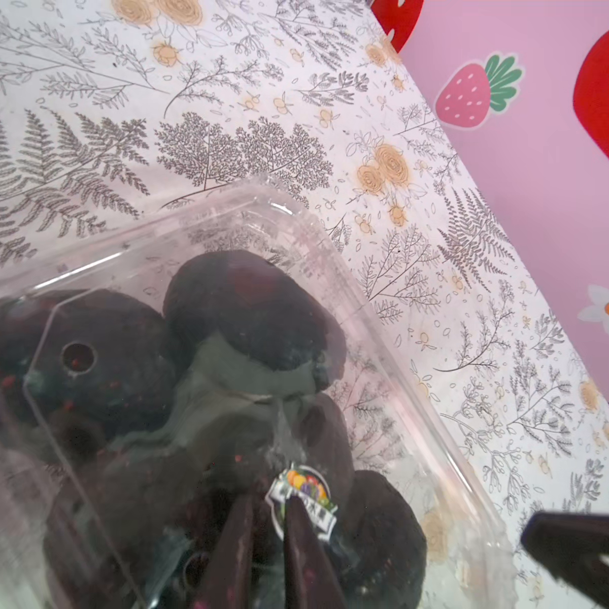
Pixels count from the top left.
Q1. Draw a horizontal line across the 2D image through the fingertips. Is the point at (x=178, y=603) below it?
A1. Yes.

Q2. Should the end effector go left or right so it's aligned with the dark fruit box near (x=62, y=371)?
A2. Left, no doubt.

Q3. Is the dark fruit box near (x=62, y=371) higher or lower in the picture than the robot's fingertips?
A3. The dark fruit box near (x=62, y=371) is higher in the picture.

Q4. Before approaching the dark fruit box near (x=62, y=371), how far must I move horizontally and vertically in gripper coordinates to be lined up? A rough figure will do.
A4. The gripper should go 0.06 m to the left and 0.03 m up.

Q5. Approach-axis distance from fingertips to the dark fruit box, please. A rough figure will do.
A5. 0.02 m.

